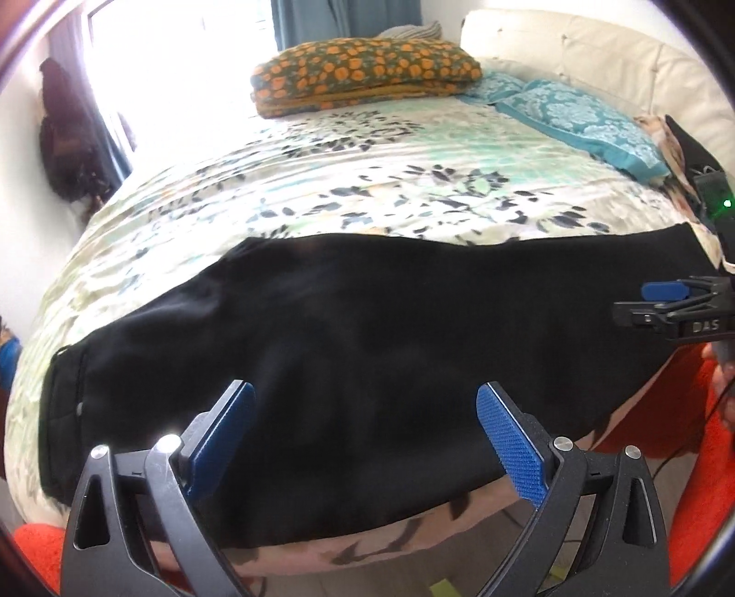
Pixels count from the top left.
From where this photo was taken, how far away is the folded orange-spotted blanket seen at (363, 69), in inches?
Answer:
30.0 in or so.
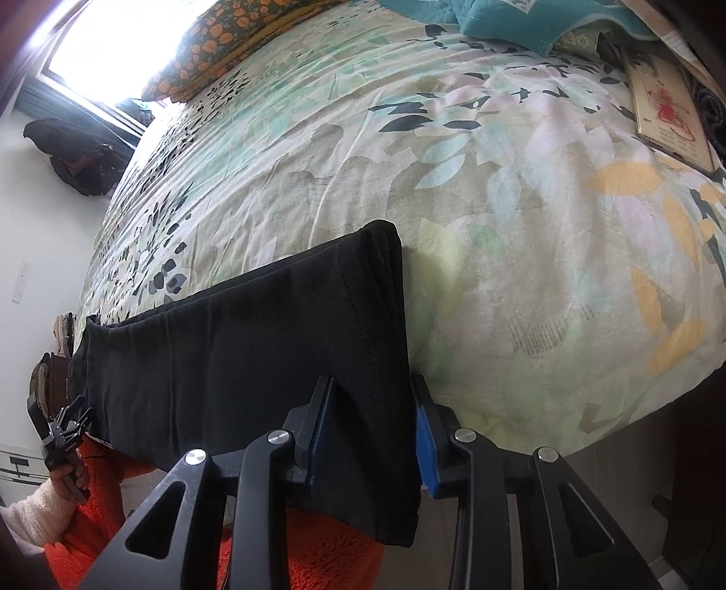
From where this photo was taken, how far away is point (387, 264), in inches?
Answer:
4.6 in or so.
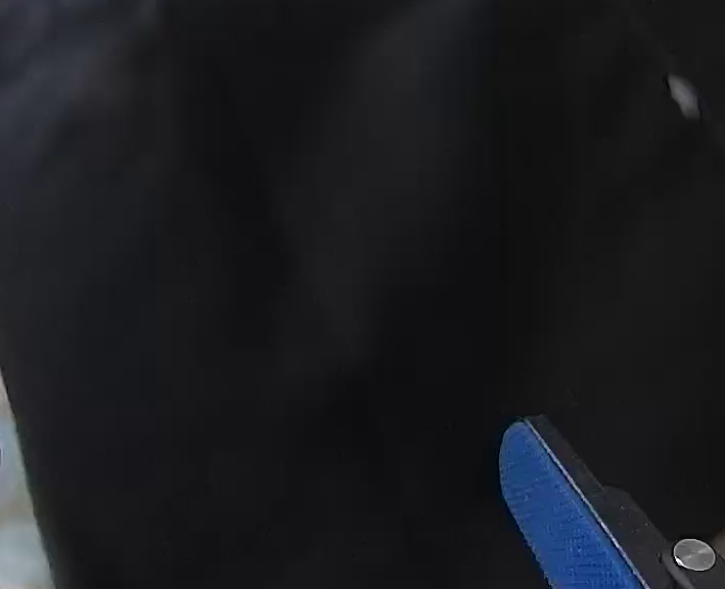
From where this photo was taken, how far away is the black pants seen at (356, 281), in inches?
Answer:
5.3 in or so.
